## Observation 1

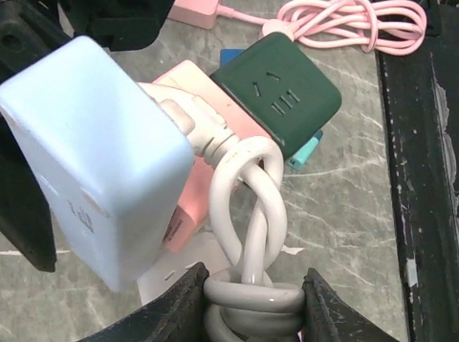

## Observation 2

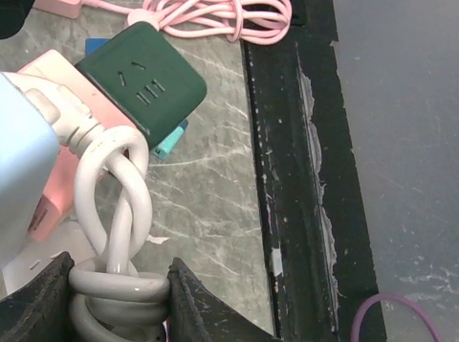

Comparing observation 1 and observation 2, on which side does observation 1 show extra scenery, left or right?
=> left
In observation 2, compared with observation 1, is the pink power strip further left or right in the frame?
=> left
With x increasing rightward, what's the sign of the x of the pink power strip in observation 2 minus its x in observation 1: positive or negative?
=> negative
